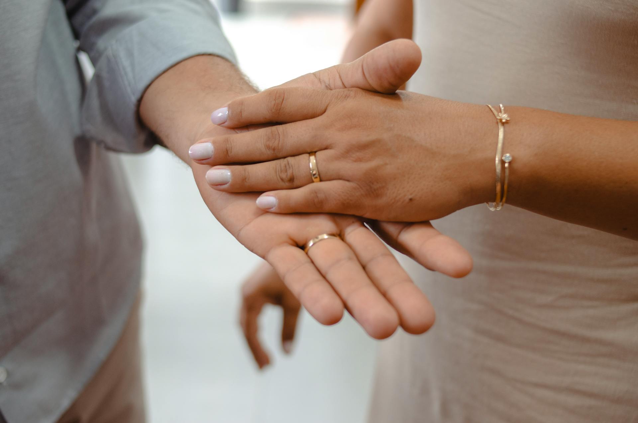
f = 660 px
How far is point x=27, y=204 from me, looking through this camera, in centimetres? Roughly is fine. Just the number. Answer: 41
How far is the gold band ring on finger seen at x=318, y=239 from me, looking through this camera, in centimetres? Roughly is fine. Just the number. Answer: 38
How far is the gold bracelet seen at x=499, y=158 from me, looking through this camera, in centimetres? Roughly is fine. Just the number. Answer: 37
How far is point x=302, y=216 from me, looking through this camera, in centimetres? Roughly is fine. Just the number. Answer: 40
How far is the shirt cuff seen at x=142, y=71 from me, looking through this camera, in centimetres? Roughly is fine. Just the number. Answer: 44
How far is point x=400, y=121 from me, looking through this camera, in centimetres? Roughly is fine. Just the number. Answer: 38
